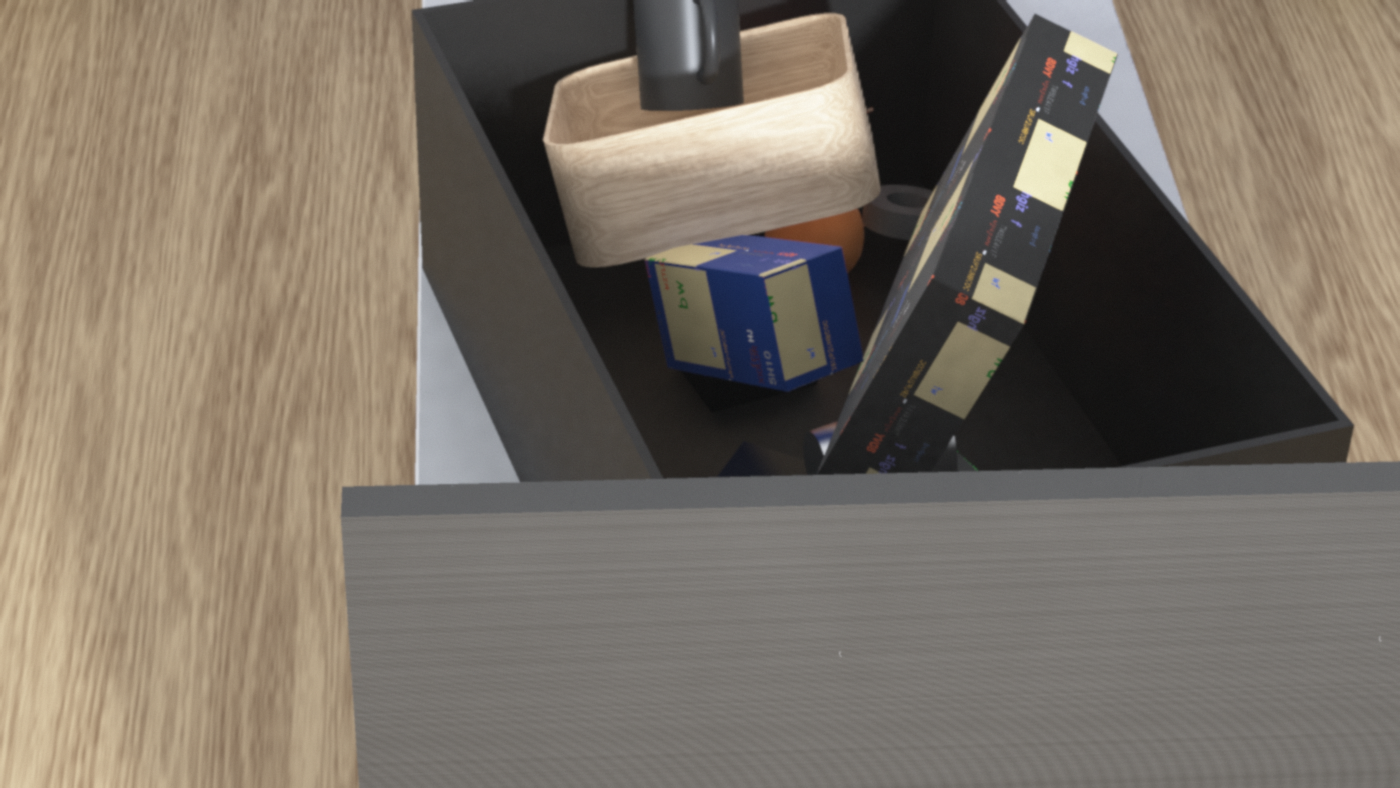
> Is the bin at pixel (713,152) in excess of 3.3 feet from the lens?
Yes
> What's the camera's distance to the point at (931,43), in feet?
7.1 feet
> Tell me if the box at pixel (973,258) is beyond 9.9 feet from the camera.
No
> how far away is the bin at pixel (713,152) from the box at pixel (973,258)
[feet]
0.9 feet
> Nearer to camera: the point at (143,184), or the mug at pixel (688,54)?
The mug at pixel (688,54)
